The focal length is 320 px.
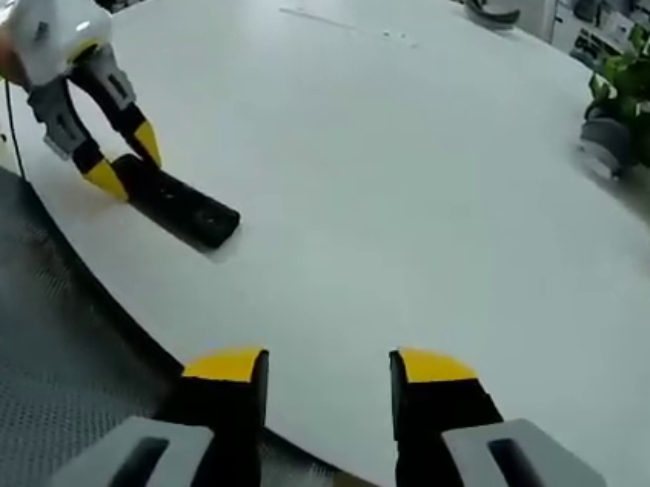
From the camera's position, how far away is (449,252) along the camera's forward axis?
260 millimetres

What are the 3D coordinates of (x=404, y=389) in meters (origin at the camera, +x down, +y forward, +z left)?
(0.045, 0.088, -0.023)

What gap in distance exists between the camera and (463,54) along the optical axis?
497 mm

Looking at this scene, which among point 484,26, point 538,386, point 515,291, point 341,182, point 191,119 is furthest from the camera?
point 484,26

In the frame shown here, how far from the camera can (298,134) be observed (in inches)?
12.67

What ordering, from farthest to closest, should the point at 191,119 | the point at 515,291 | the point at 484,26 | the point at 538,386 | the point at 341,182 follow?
the point at 484,26 > the point at 191,119 > the point at 341,182 > the point at 515,291 > the point at 538,386

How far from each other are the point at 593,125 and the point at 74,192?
67.8 cm

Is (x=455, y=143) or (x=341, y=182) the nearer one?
(x=341, y=182)

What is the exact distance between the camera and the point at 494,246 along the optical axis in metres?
0.267

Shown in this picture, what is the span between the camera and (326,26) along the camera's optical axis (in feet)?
1.635

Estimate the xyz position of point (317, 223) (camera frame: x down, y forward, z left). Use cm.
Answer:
(-1.7, 26.5, 0.6)

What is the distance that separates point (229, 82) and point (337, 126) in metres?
0.168

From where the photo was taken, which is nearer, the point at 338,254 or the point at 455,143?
the point at 338,254

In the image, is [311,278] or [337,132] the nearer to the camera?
[311,278]

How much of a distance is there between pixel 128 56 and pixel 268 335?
528 millimetres

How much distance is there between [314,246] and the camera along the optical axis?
0.833 feet

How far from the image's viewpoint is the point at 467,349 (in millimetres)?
217

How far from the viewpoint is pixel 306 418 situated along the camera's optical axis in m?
0.187

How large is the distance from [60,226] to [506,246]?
430 millimetres

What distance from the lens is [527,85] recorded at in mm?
468

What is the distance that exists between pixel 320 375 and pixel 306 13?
0.657m

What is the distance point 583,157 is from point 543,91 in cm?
19.6

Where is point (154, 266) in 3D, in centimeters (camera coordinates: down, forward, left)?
(2.2, 23.1, 13.6)
